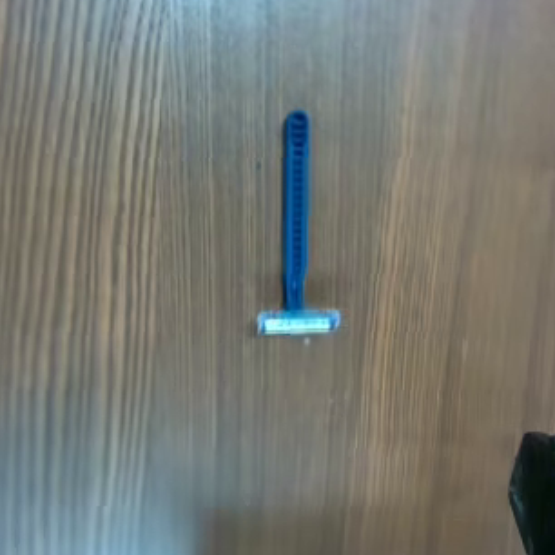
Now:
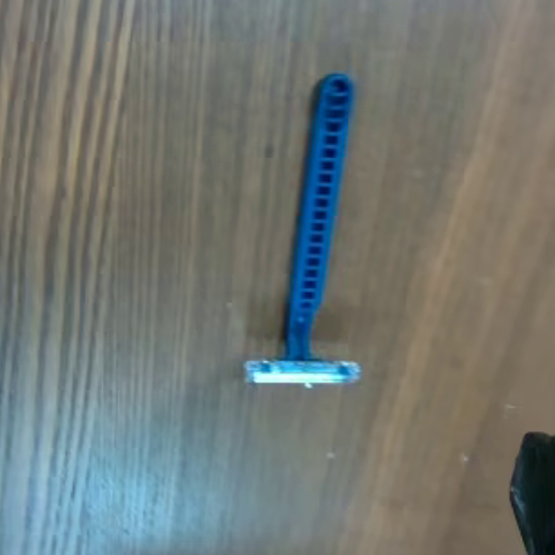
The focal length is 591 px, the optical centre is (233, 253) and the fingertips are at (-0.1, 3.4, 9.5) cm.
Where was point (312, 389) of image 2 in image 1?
[311, 345]
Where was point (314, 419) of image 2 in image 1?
[315, 367]
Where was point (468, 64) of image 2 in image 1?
[385, 99]
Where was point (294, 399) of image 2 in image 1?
[298, 353]
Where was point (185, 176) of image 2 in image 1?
[203, 189]
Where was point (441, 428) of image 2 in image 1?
[415, 371]
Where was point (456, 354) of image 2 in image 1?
[415, 308]
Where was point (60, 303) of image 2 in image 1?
[123, 287]
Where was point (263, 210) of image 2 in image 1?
[259, 208]
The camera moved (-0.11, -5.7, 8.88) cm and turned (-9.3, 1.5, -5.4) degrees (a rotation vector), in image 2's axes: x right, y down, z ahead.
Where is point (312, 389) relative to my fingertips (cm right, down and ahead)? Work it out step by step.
Match in image 1: (311, 345)
Lens distortion: small
Corrected for the turn = (311, 345) rotated by (9.3, -1.5, 5.4) degrees = (290, 254)
Parallax in y = 254 - 389 = -135 px
Pixels from centre = 254 - 253 = 1 px
Depth = (focal length * move down - pixels from centre * move ahead) / parallax = (591 * (-5.7) - 1 * 8.88) / (-135) = (-3368.7 - 8.88) / (-135) = -3377.58 / (-135) = 25.0 cm
Right of the camera = (x - centre x) * depth / focal length = (312 - 233) * 25.0 / 591 = 3.3 cm
Down from the camera = (y - centre y) * depth / focal length = (389 - 253) * 25.0 / 591 = 5.8 cm
Offset = (right, down, depth) - fingertips = (3.3, 5.8, 25.0) - (-0.1, 3.4, 9.5) = (3.4, 2.4, 15.5) cm
Between the fingers? no
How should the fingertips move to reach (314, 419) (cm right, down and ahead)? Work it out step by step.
Match in image 1: (315, 367)
Lens distortion: small
Corrected for the turn = (315, 367) rotated by (9.3, -1.5, 5.4) degrees = (292, 276)
Parallax in y = 276 - 419 = -143 px
Pixels from centre = 276 - 253 = 23 px
Depth = (focal length * move down - pixels from centre * move ahead) / parallax = (591 * (-5.7) - 23 * 8.88) / (-143) = (-3368.7 - 204.24) / (-143) = -3572.94 / (-143) = 25.0 cm
Right of the camera = (x - centre x) * depth / focal length = (314 - 233) * 25.0 / 591 = 3.4 cm
Down from the camera = (y - centre y) * depth / focal length = (419 - 253) * 25.0 / 591 = 7.0 cm
Offset = (right, down, depth) - fingertips = (3.4, 7.0, 25.0) - (-0.1, 3.4, 9.5) = (3.5, 3.6, 15.5) cm
Between the fingers? no
